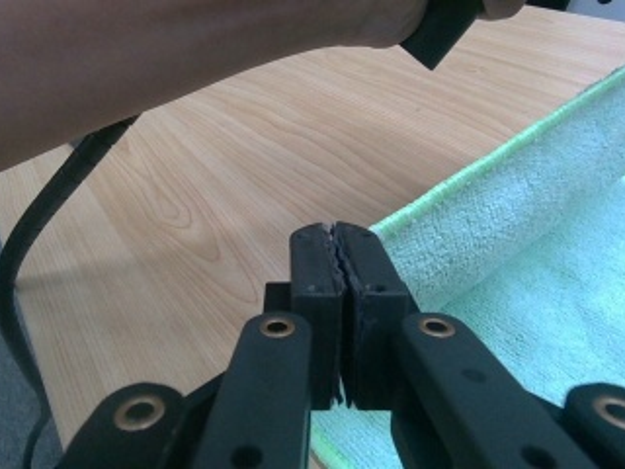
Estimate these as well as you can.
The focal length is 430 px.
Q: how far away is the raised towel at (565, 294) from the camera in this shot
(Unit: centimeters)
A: 20.6 cm
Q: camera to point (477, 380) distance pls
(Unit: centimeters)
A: 5.9 cm
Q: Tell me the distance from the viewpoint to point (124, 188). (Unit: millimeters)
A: 293 mm
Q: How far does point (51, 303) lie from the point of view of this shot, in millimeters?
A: 220 mm
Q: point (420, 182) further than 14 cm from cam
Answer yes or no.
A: yes
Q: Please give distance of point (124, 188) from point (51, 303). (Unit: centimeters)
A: 10.1 cm
